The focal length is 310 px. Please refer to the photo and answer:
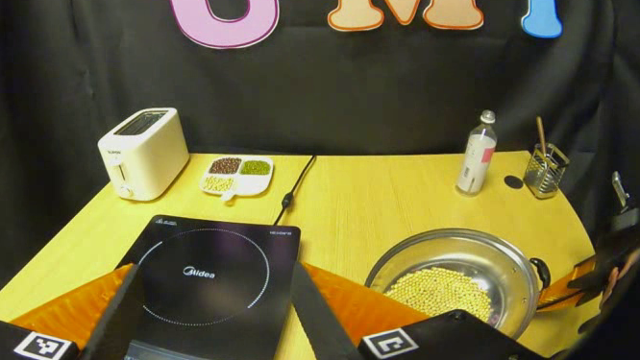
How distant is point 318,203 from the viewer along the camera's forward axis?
59.6 centimetres

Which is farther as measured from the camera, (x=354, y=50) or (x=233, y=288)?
(x=354, y=50)

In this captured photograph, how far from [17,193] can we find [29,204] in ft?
0.170

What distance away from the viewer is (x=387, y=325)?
102mm

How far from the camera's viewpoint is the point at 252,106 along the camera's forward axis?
2.207ft

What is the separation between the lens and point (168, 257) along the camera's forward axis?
383mm

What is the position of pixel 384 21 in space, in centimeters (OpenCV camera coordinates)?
(16.0, -35.1, 55.0)

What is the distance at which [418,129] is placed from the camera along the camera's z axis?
2.354 ft

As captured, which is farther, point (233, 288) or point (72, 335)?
point (233, 288)

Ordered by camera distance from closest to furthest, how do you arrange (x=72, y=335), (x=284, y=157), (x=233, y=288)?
1. (x=72, y=335)
2. (x=233, y=288)
3. (x=284, y=157)

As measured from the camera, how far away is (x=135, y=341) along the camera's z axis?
0.260 m

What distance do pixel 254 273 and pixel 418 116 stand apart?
53.9 cm

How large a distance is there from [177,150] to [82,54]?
1.376 feet

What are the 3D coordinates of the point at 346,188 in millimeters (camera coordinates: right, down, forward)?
(55, 21, 635)

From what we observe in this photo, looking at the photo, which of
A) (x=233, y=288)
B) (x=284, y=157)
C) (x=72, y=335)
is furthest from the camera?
(x=284, y=157)

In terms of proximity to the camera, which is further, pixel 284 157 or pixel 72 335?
pixel 284 157

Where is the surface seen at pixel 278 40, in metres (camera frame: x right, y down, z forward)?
(-0.072, -0.329, 0.580)

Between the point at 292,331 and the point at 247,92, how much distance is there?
555 mm

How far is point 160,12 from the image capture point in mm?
528

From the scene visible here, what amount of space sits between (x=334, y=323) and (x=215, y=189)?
1.755ft

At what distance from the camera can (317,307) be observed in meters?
0.120

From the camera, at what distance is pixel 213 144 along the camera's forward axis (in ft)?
2.394

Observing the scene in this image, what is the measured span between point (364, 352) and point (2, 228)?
820 millimetres
